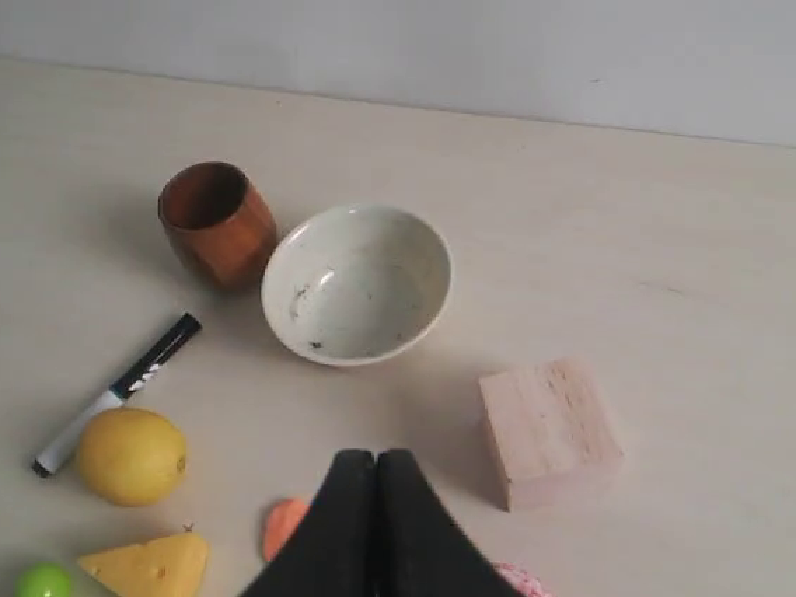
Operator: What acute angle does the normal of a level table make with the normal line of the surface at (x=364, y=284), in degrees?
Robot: 9
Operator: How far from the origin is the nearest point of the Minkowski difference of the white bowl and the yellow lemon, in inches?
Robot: 3
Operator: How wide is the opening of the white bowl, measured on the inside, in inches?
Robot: 5
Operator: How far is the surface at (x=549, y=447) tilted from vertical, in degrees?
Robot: 89
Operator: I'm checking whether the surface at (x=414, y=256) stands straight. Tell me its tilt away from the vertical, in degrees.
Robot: 32
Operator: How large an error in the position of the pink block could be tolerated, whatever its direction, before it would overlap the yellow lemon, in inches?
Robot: 7
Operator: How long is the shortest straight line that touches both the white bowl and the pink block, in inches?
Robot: 2
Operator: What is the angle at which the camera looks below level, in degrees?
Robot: 56
